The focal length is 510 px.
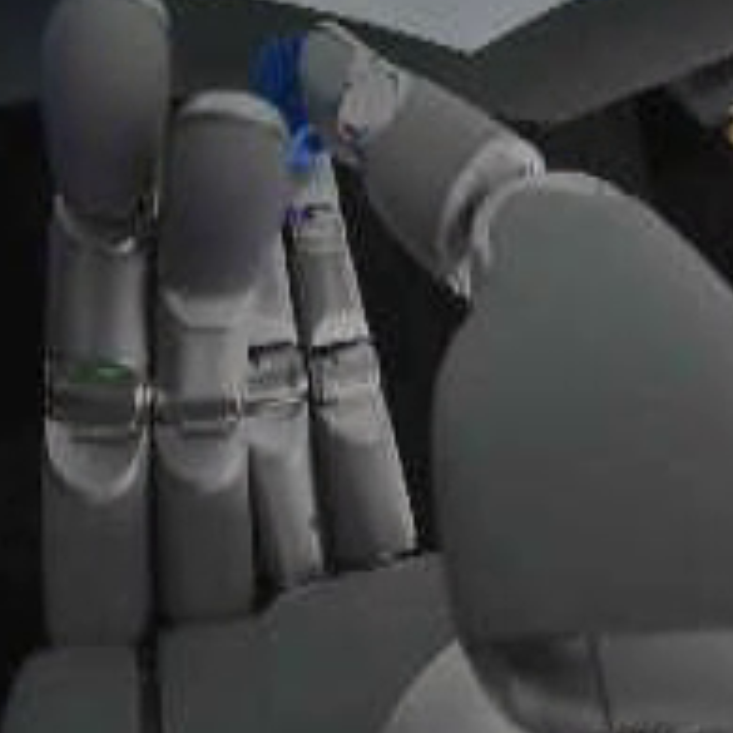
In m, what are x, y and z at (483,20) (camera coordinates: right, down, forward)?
(0.062, -0.150, 0.242)

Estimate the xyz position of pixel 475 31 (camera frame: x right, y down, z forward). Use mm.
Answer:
(61, -152, 256)

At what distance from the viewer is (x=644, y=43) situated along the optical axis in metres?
0.360

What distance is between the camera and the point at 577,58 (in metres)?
0.370

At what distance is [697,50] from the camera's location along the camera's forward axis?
415 mm

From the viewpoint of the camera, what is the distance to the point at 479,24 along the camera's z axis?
247 millimetres

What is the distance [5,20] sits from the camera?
0.132 m

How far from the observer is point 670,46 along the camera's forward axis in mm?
386

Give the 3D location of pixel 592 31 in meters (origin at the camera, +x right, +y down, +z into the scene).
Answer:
(0.164, -0.193, 0.311)

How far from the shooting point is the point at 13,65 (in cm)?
15.9

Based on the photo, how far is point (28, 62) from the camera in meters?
0.161

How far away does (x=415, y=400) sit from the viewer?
80.7cm
